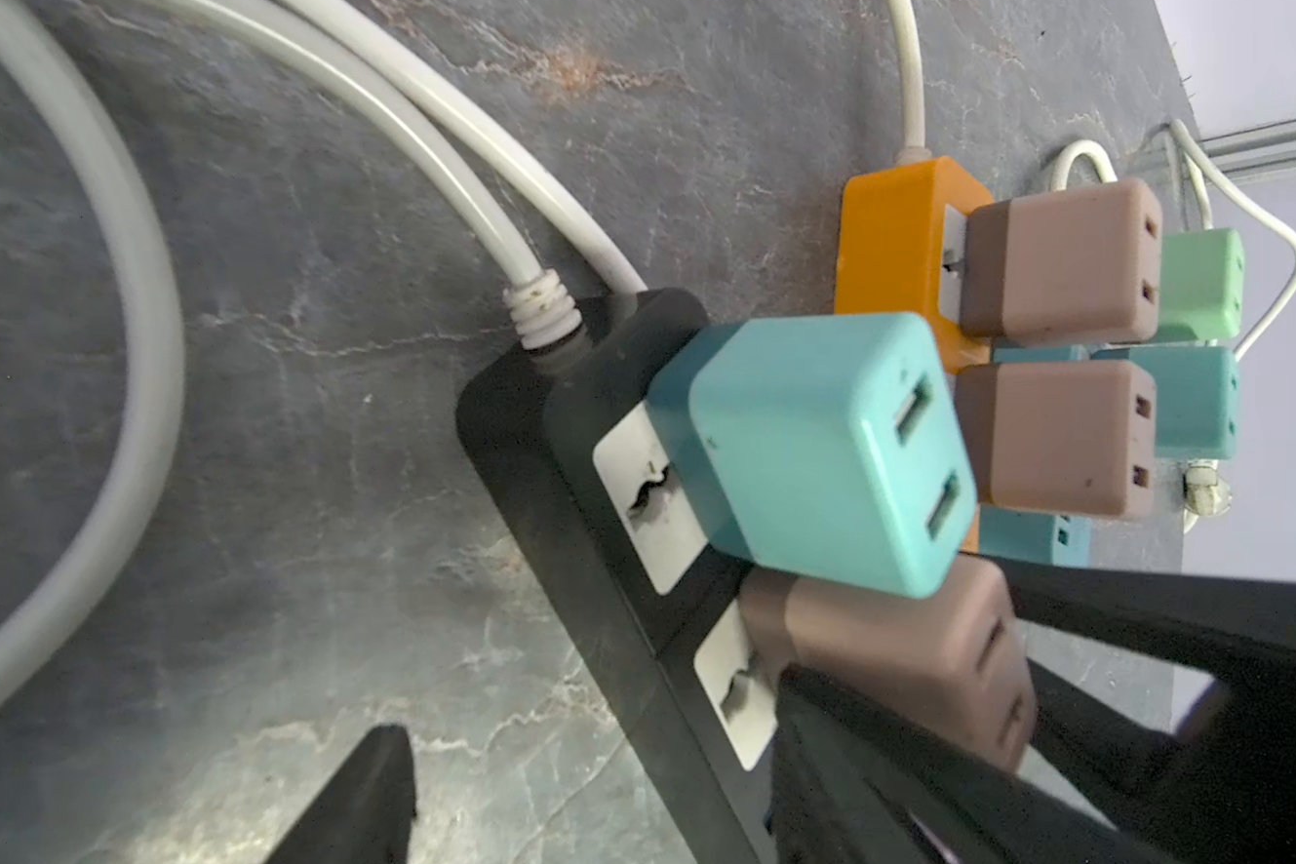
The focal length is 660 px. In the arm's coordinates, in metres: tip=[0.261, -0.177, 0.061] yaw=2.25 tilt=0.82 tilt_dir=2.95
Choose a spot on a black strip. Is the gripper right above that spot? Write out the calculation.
Black strip: pixel (545, 483)
Spot straight below the gripper: (419, 668)
Error right in the picture ≈ 0.012 m
Error up in the picture ≈ 0.035 m
Picture right, in the arm's axes = (cos(yaw), sin(yaw)) = (cos(2.25), sin(2.25)) = (-0.628, 0.778)
Picture up, in the arm's axes = (-sin(yaw), cos(yaw)) = (-0.778, -0.628)
Move = error right * picture right + error up * picture up = 0.012 * (-0.628, 0.778) + 0.035 * (-0.778, -0.628) = (-0.035, -0.013) m
New position = tip + move = (0.261, -0.177) + (-0.035, -0.013) = (0.226, -0.190) m
Length of the move = sqrt((-0.035)^2 + (-0.013)^2) = 0.037 m
Lined up (within 0.02 m)? 0.037 >= 0.02, so no
